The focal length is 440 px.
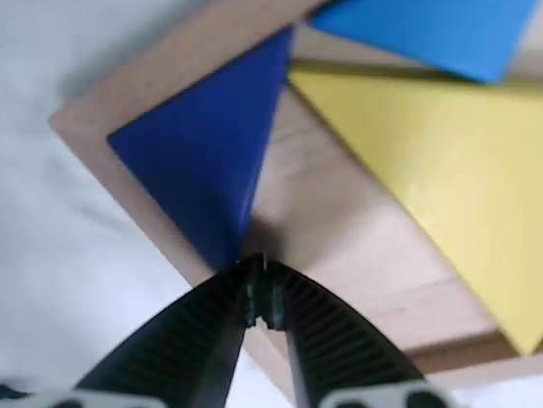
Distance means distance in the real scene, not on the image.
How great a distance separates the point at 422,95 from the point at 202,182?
0.195ft

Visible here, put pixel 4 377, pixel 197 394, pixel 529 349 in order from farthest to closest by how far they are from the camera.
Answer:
pixel 4 377 → pixel 529 349 → pixel 197 394

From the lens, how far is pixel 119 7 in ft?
0.322

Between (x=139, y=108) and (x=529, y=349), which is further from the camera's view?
(x=529, y=349)

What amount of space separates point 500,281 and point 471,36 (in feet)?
0.223

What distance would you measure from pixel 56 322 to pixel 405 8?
0.154 metres

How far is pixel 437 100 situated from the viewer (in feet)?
0.315

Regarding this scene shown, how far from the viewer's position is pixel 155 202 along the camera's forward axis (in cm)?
12.6

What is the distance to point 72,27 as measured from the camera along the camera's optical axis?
4.06 inches

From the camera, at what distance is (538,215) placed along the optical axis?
108mm

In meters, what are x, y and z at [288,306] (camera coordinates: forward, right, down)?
(0.107, 0.004, 0.025)

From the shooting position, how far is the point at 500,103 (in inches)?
3.72

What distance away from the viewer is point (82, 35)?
0.340ft

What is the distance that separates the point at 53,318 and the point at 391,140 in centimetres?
13.6

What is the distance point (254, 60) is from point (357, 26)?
0.075 feet

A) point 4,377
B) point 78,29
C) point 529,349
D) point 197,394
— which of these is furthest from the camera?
point 4,377

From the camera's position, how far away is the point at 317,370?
8.5cm

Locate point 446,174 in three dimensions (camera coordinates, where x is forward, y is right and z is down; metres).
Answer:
(0.106, 0.042, -0.007)

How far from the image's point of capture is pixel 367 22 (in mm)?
89

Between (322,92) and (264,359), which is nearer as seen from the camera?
(322,92)

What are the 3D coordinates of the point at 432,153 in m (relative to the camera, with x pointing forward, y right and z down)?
(0.103, 0.038, -0.012)
